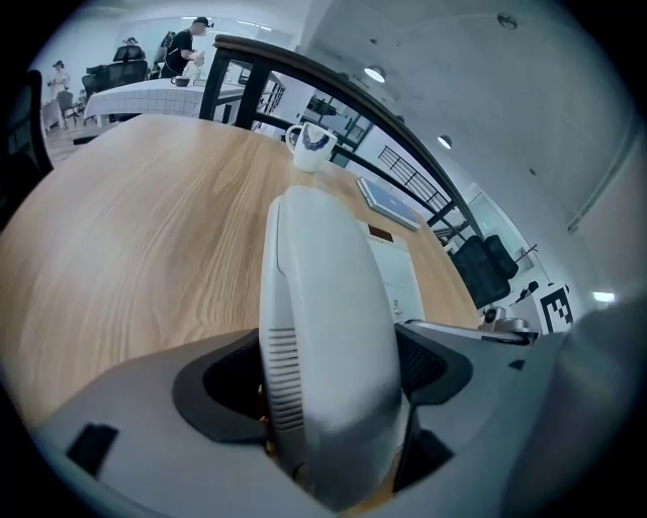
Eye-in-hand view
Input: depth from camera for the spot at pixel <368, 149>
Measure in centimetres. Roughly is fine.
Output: Roughly 509 centimetres from the viewpoint.
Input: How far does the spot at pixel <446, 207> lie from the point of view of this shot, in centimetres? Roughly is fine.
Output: 97 centimetres or so.
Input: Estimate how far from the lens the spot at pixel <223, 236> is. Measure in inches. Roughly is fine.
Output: About 6 inches from the camera.
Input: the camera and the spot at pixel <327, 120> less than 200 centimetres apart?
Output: nope
